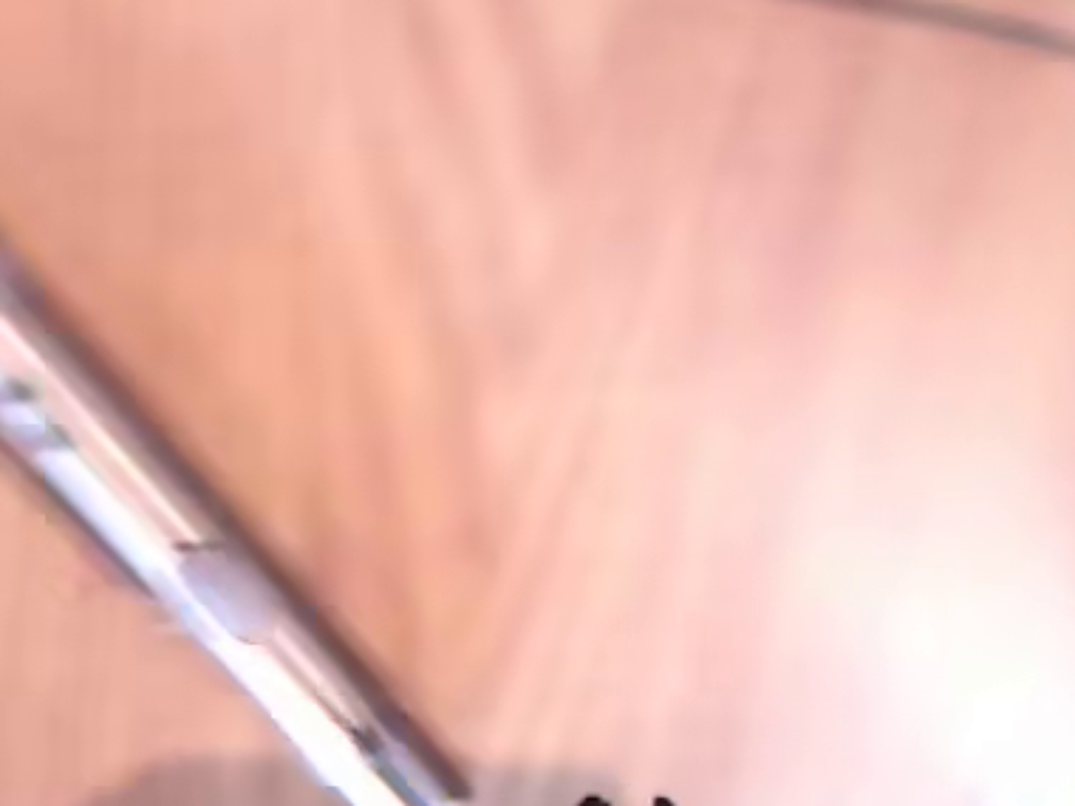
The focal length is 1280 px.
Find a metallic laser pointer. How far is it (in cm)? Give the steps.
Pixel: (26, 377)
Opposite edges: (91, 533), (175, 461)
Apparent span = sqrt((175 - 91)^2 + (533 - 461)^2) = 111 px
Physical span: about 1.4 cm
Distance from the camera = focal length * physical span / apparent span = 1280 * 1.4 / 111 = 16.1 cm
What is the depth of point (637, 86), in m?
0.198
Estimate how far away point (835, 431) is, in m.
0.217
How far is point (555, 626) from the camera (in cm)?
20.1
